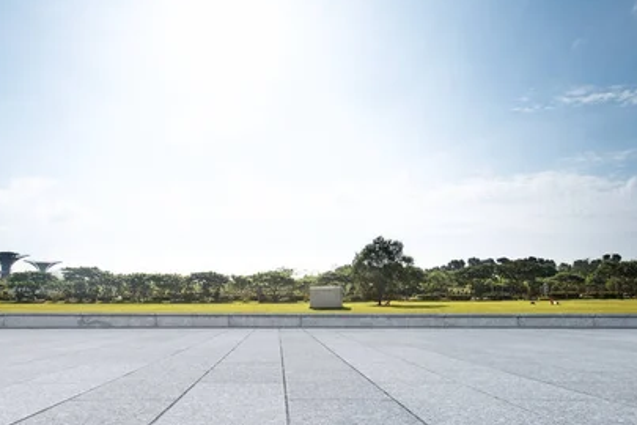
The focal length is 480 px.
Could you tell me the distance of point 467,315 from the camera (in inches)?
965

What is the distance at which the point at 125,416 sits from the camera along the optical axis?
17.3 feet

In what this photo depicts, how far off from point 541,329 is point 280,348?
15.7 m

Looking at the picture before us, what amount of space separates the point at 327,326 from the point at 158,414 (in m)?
19.5

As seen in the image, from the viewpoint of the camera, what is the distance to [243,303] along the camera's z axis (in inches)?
2919

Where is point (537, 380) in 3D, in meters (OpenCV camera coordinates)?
(3.68, 2.88, 8.32)

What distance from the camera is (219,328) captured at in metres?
23.1

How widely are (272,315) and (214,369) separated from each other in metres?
14.8

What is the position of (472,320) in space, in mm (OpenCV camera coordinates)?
(7723, 5560, 24639)

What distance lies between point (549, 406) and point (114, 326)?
21.1 meters

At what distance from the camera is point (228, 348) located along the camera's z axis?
44.0 feet

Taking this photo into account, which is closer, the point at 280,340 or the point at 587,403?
the point at 587,403

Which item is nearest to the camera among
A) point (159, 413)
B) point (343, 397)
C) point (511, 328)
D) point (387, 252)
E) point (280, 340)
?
point (159, 413)

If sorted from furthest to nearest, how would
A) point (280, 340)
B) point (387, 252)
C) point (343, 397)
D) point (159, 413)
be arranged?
point (387, 252) > point (280, 340) > point (343, 397) > point (159, 413)

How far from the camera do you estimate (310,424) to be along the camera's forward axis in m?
5.08

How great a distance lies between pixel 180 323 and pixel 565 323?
19289mm

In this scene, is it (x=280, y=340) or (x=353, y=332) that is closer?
(x=280, y=340)

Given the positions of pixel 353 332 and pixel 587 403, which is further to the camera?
pixel 353 332

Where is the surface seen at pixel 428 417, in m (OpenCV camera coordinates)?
(1.23, 2.36, 5.47)

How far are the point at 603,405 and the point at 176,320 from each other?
20288 mm

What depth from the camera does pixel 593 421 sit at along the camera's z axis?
5.41m

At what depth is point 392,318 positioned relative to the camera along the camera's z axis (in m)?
24.5

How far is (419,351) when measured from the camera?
13.2 metres
